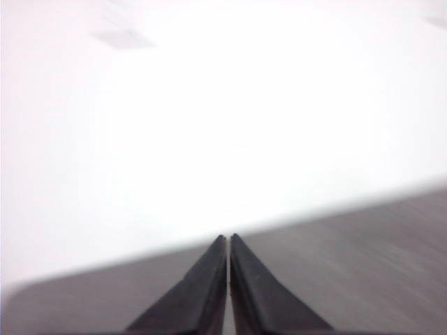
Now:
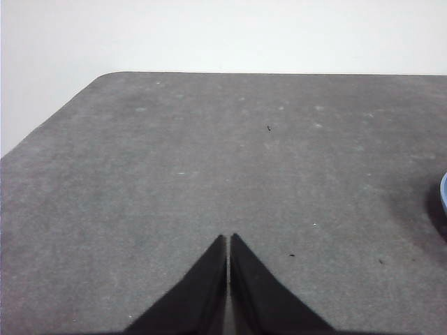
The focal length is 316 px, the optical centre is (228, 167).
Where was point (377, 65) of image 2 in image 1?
[251, 222]
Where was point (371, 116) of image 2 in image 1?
hidden
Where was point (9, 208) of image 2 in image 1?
out of view
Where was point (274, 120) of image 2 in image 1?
hidden
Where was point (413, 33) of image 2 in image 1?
[270, 196]
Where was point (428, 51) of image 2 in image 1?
[285, 204]
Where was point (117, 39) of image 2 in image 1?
[7, 257]
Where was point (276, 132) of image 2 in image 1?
out of view
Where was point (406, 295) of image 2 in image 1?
out of view
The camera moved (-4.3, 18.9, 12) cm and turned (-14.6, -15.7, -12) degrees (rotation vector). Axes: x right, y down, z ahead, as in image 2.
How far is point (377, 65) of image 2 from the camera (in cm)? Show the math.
Match in image 1: (251, 222)
Lens distortion: small
Corrected for the turn = (251, 222) rotated by (14.6, 15.7, 12) degrees = (337, 155)
Disparity in y = 155 - 65 = 90 px
Pixels from centre = 155 - 167 = -12 px
Depth = (focal length × move down - pixels from centre × move ahead) / disparity = (316 × 18.9 - (-12) × 12) / 90 = (5972.4 - (-144)) / 90 = 6116.4 / 90 = 68.0 cm
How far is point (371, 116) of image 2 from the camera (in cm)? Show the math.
Match in image 1: hidden, so can't triangulate
Depth ≈ 51.2 cm
